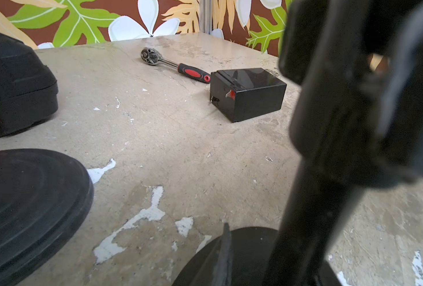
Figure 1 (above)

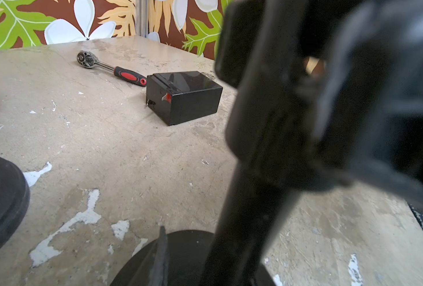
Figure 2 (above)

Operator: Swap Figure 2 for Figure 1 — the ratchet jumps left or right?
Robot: Right.
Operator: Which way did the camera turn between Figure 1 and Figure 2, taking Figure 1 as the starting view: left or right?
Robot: Right.
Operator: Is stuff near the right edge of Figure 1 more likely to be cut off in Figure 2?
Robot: No.
